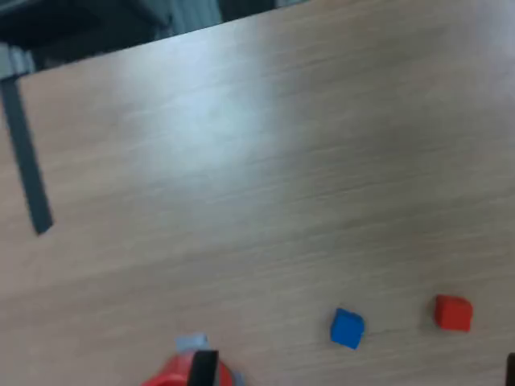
If the image were rotated a full 360 degrees, which side would the blue cube near (348, 327) be on, right or left?
(1) left
(2) right
(2) right

Pushing the red cube near (453, 311) over toward the blue cube near (348, 327): right or left, camera view?
(1) right
(2) left
(2) left

